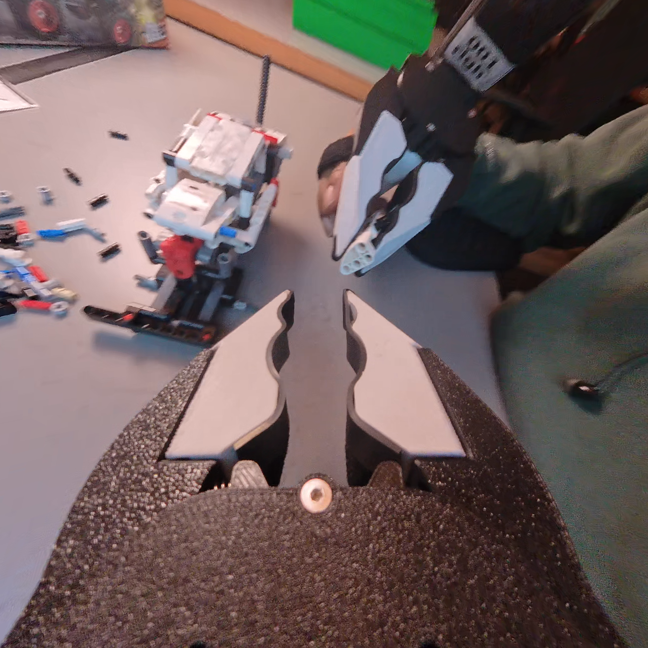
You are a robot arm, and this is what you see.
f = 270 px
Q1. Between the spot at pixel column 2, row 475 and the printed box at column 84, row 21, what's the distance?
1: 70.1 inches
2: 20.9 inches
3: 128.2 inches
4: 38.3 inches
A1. 2

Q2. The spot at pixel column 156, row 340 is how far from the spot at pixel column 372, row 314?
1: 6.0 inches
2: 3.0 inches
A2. 1

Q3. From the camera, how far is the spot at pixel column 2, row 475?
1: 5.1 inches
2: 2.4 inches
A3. 1

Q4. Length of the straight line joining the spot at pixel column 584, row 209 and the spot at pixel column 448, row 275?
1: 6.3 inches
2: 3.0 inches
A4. 1

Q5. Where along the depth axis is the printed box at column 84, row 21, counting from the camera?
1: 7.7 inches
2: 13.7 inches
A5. 2

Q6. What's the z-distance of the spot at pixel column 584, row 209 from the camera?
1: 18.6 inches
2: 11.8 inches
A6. 2

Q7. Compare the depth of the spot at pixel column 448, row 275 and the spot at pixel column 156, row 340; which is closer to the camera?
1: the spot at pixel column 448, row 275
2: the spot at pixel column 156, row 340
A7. 2

